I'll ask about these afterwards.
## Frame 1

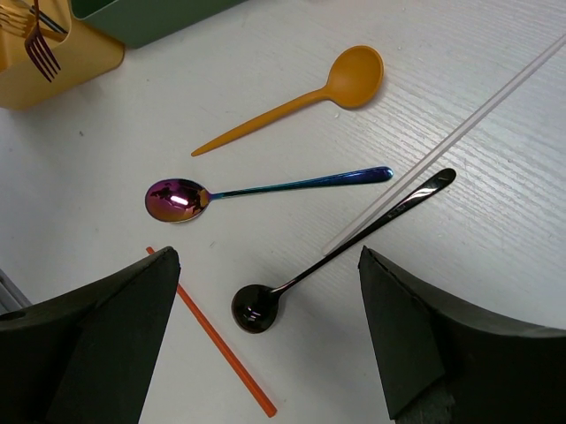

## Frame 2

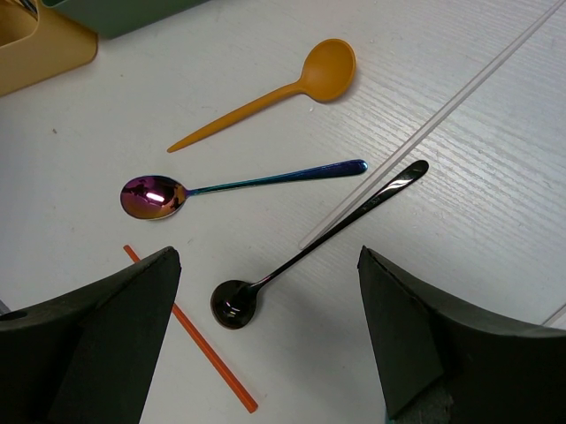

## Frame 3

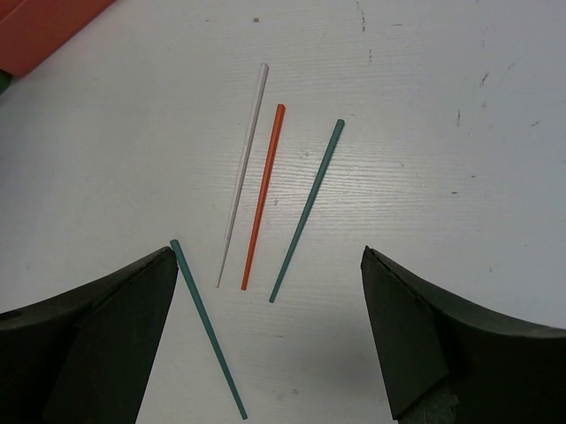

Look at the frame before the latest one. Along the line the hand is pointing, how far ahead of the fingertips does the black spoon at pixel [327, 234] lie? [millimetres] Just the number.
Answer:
74
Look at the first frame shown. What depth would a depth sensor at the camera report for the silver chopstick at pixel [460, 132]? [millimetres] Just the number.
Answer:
231
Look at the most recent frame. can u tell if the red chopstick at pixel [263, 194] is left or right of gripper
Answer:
left
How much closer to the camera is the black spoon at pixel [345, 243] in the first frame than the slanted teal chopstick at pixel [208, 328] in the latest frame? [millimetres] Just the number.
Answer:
81
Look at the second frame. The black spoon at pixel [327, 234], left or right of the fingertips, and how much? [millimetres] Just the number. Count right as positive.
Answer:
+39
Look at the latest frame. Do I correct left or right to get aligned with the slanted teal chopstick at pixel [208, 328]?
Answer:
left
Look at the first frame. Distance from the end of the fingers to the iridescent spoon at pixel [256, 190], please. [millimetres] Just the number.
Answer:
148
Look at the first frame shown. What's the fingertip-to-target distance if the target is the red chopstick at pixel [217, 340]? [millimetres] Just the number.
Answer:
189
